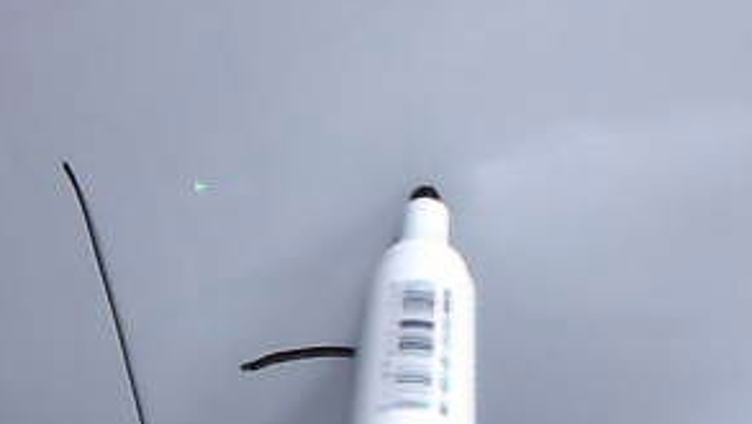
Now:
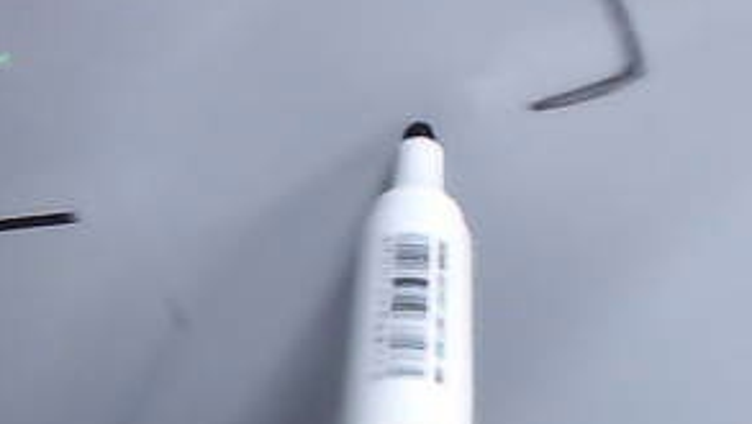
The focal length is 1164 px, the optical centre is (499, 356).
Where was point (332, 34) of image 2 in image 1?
[713, 384]
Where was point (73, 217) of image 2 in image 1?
out of view
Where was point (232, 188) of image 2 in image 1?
out of view
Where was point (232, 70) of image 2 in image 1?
[602, 398]
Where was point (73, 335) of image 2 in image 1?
out of view
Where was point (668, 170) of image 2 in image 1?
out of view
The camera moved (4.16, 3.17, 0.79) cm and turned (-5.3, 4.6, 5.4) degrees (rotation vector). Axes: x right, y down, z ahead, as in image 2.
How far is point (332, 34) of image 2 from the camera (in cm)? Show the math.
Match in image 1: (713, 384)
Lens distortion: small
Corrected for the turn = (713, 384) rotated by (5.3, -4.6, -5.4) degrees = (615, 261)
Disparity in x = 615 - 332 = 283 px
Pixels from centre = 615 - 499 = 116 px
Depth = (focal length * move right - pixels from centre * move ahead) / disparity = (1164 * 4.16 - 116 * 0.79) / 283 = (4842.24 - 91.64) / 283 = 4750.6 / 283 = 16.8 cm
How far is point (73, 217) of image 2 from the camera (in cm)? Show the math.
Match in image 1: out of view, so can't triangulate
Depth ~ 20.2 cm
